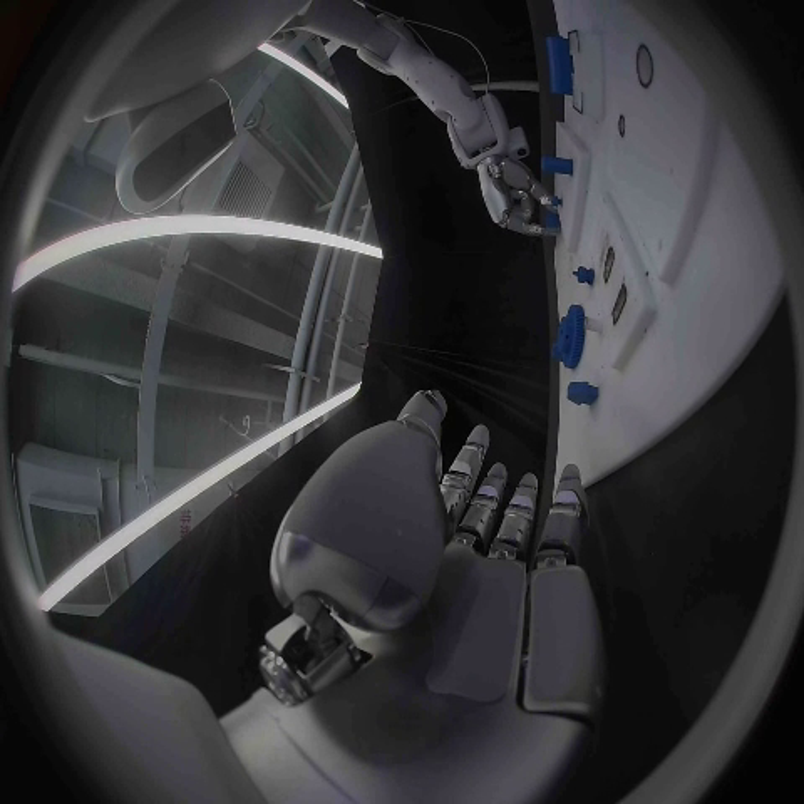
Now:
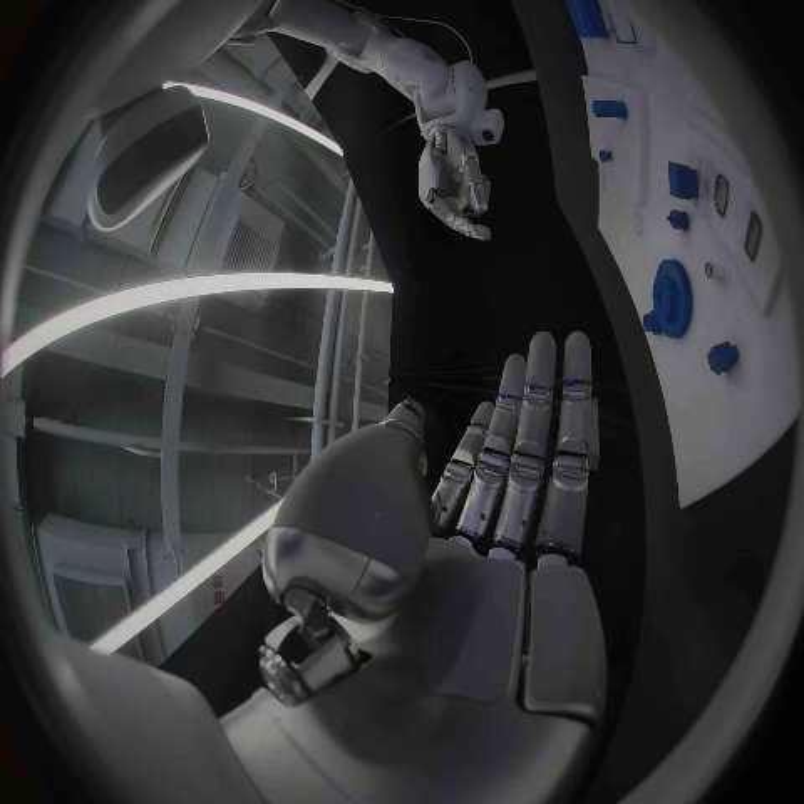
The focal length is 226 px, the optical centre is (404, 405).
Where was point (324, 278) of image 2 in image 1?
[318, 234]
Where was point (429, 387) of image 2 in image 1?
[403, 359]
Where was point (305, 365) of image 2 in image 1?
[288, 315]
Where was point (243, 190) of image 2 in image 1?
[248, 129]
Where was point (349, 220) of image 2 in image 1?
[350, 180]
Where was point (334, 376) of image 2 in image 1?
[315, 330]
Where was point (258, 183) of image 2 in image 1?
[264, 124]
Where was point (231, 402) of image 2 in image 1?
[212, 341]
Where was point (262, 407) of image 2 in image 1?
[241, 350]
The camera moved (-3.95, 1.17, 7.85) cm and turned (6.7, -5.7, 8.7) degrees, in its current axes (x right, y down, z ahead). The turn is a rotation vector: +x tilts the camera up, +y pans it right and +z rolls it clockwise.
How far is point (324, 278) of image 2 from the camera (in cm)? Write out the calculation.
Same point in image 1: (318, 234)
Lens distortion: too large to triangulate
Depth ≈ 166.0 cm
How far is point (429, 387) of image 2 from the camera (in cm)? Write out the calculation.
Same point in image 1: (403, 359)
Lens distortion: too large to triangulate
Depth ≈ 133.2 cm
